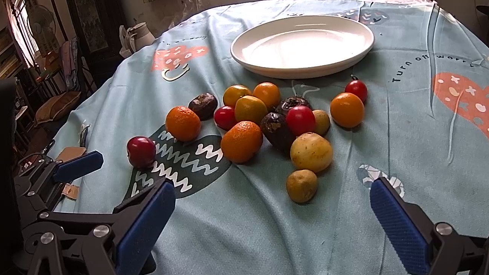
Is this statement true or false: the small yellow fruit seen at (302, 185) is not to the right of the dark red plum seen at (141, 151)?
False.
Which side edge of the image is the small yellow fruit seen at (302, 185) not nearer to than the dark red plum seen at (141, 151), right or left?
Left.
